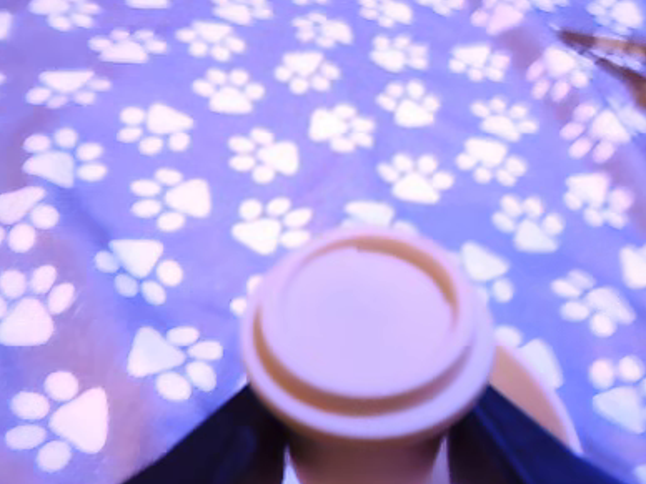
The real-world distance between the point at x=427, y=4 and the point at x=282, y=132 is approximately 150 mm.
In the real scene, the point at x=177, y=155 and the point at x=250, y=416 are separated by 232 mm, point to point.
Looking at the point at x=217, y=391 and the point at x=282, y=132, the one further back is the point at x=282, y=132.
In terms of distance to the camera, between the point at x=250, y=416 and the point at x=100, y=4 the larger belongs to the point at x=100, y=4.
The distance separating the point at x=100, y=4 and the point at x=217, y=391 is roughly 228 mm.
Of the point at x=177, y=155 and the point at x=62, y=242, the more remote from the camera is the point at x=177, y=155.
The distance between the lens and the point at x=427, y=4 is 436 mm.
